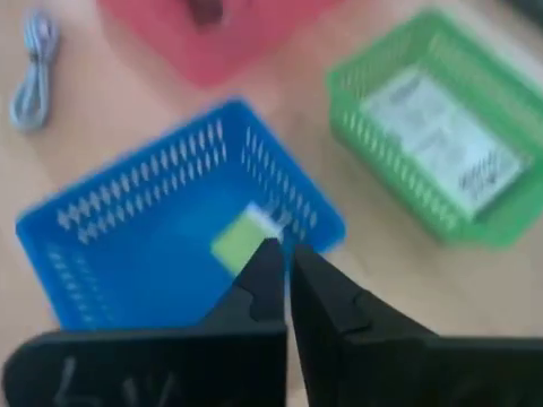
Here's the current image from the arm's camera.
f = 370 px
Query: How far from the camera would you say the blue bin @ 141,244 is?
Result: about 9.9 in
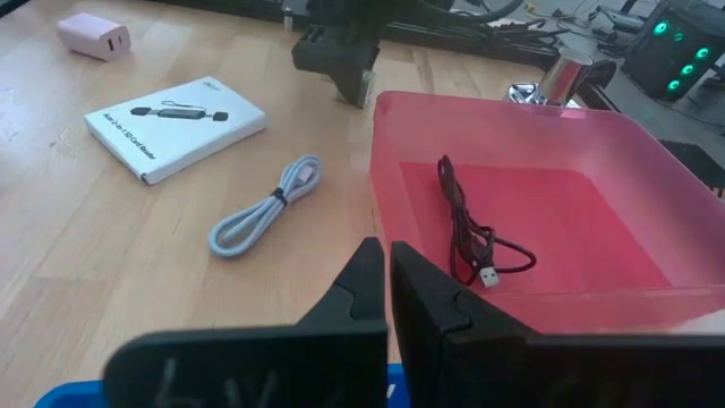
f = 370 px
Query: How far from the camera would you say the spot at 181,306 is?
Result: about 8.5 in
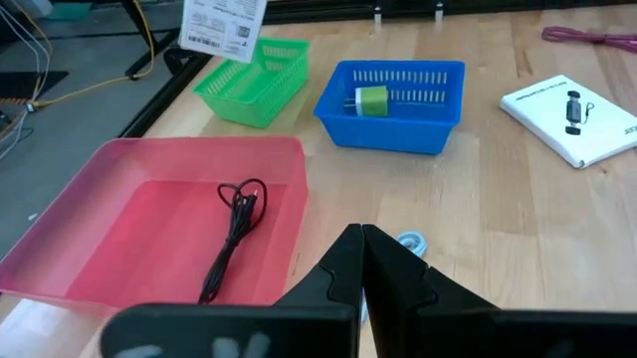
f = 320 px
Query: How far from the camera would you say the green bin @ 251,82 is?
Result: about 20.6 in
